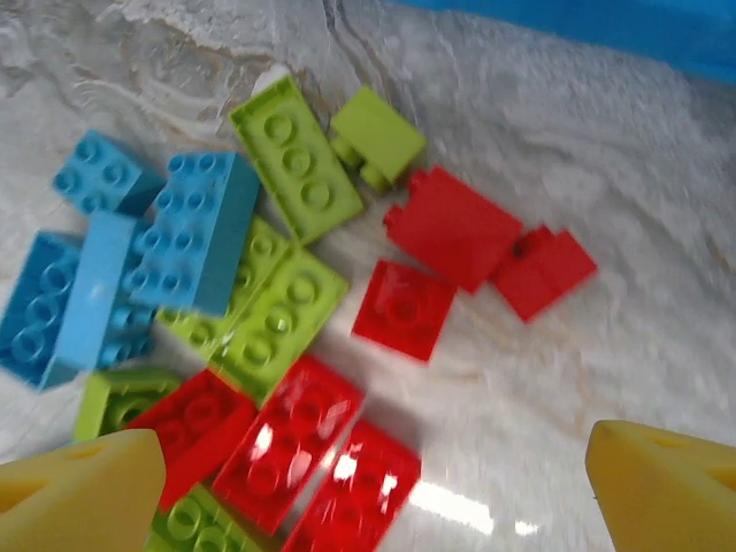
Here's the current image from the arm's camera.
Q: Which vertical edge of the frame is not the closest one to the light blue lego at (192, 244), left or right?
A: Right
Q: Rotate the picture 90 degrees anticlockwise: which edge, bottom or top, is the blue brick at (37, 305) now closer to?
A: Bottom
Q: If a box is put right beside the light blue lego at (192, 244) on its right-hand side in the picture, is it horizontally closer to the blue brick at (37, 305) than the light blue lego at (192, 244) is?
A: No
